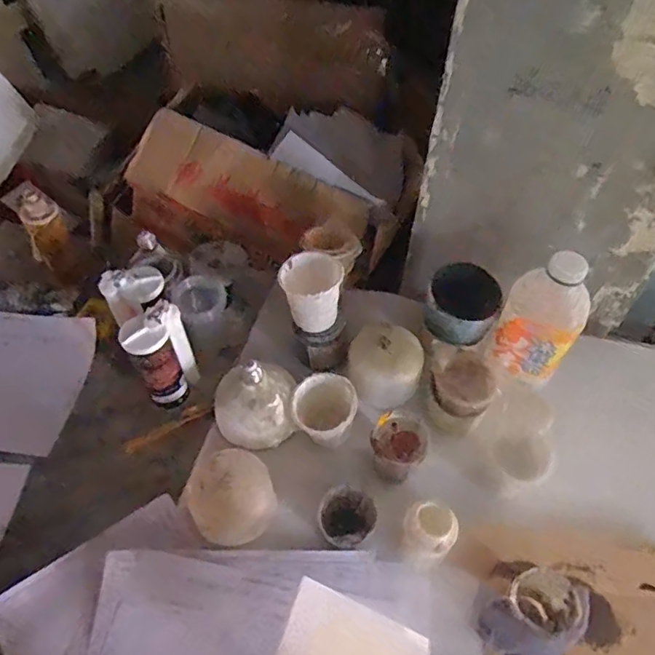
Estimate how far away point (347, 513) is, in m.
0.578
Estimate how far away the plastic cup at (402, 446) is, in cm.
63.6
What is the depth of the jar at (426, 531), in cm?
57.6
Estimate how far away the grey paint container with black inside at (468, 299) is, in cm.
71.4
